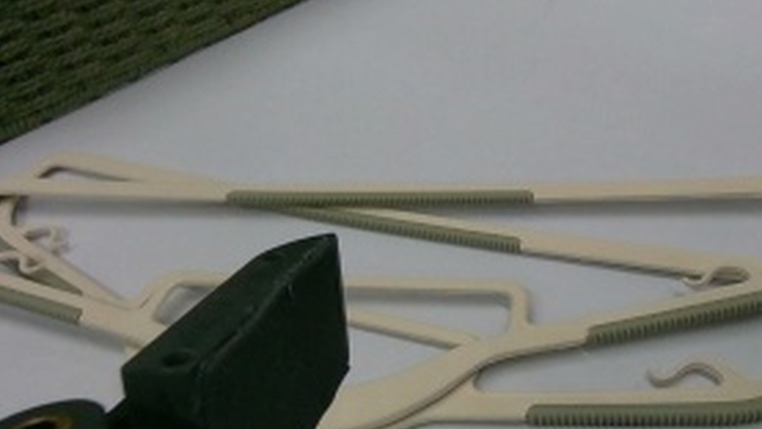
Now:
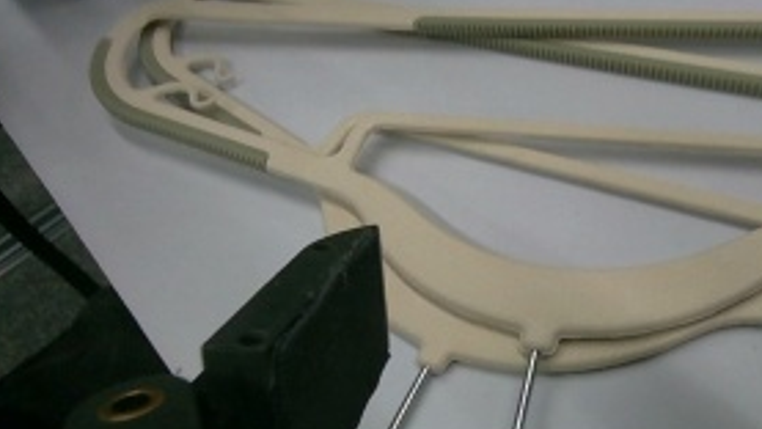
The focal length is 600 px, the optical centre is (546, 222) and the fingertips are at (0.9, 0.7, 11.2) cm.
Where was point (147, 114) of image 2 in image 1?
out of view
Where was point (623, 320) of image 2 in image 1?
[339, 425]
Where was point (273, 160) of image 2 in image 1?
[86, 316]
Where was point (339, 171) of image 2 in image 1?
[142, 322]
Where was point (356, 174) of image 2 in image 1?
[156, 323]
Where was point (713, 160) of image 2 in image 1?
[436, 298]
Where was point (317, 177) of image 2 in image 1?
[123, 328]
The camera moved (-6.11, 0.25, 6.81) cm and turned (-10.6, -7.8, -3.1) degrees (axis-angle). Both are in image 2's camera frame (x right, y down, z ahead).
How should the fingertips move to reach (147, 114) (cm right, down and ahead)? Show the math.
Match in image 1: out of view, so can't triangulate
Estimated depth ≈ 21.7 cm
Right of the camera ≈ -14.6 cm
Down from the camera ≈ -3.9 cm
Offset = (right, down, depth) − fingertips = (-14.6, -3.9, 21.7) − (0.9, 0.7, 11.2) = (-15.5, -4.6, 10.5) cm
Between the fingers? no
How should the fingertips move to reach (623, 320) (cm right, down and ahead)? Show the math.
Match in image 1: (339, 425)
Lens distortion: small
Without the rotation = (339, 425) rotated by (10.6, 7.8, 3.1) degrees = (427, 294)
Disparity in x = 427 − 623 = -196 px
Pixels from centre = 427 − 546 = -119 px
Depth = (focal length × move right − pixels from centre × move ahead) / disparity = (600 × (-6.11) − (-119) × 6.81) / (-196) = (-3666 − (-810.39)) / (-196) = -2855.61 / (-196) = 14.6 cm
Right of the camera = (x − centre x) × depth / focal length = (623 − 546) × 14.6 / 600 = 1.9 cm
Down from the camera = (y − centre y) × depth / focal length = (320 − 222) × 14.6 / 600 = 2.4 cm
Offset = (right, down, depth) − fingertips = (1.9, 2.4, 14.6) − (0.9, 0.7, 11.2) = (1.0, 1.7, 3.4) cm
Between the fingers? no
